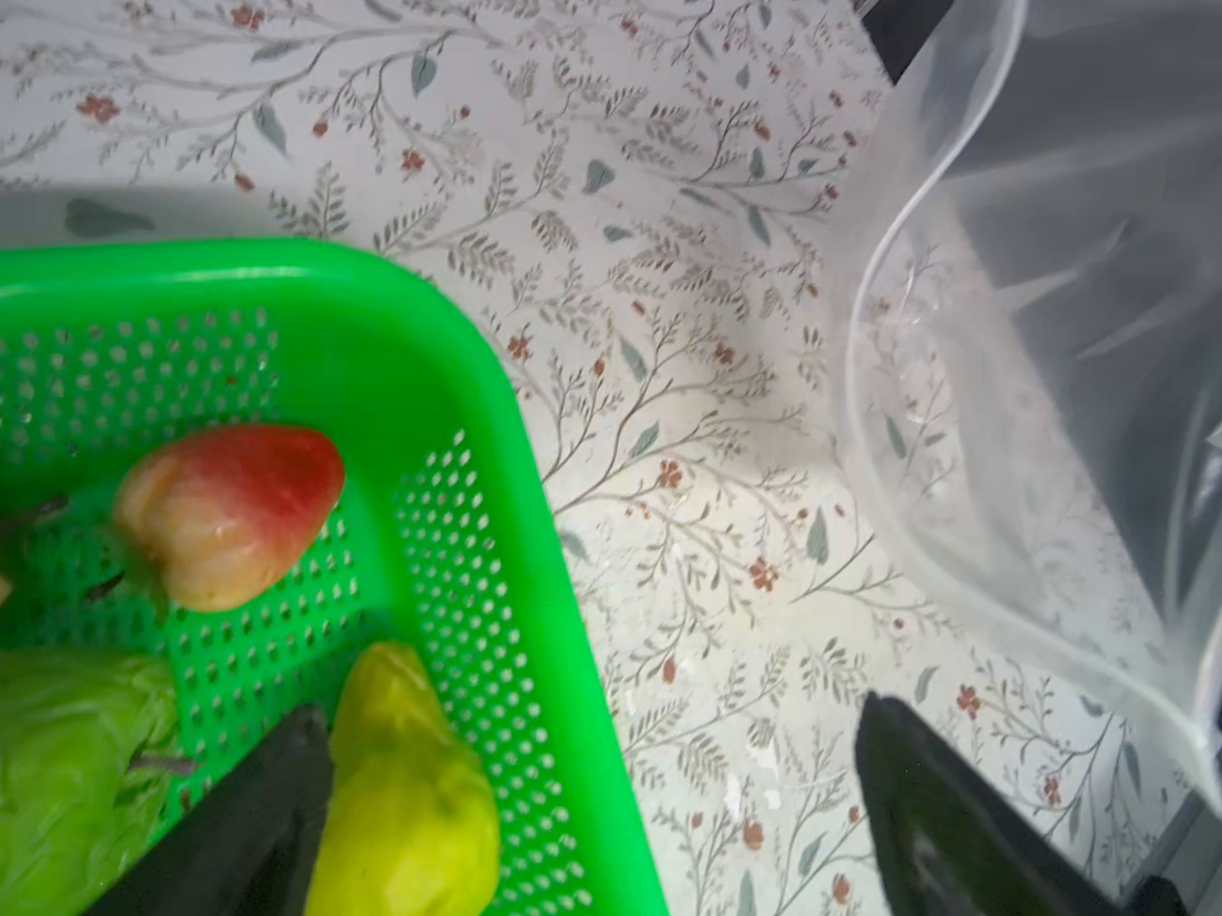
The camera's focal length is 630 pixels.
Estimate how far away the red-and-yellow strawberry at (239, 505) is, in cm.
20.2
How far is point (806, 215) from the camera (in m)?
0.489
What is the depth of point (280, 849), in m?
0.080
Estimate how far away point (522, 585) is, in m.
0.204
